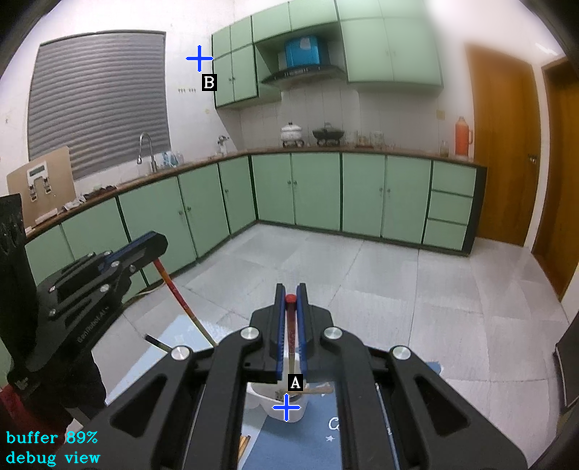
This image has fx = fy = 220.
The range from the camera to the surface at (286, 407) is 0.2 meters.
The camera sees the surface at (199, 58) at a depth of 1.8 meters.
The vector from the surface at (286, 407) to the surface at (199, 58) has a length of 2.9 meters.
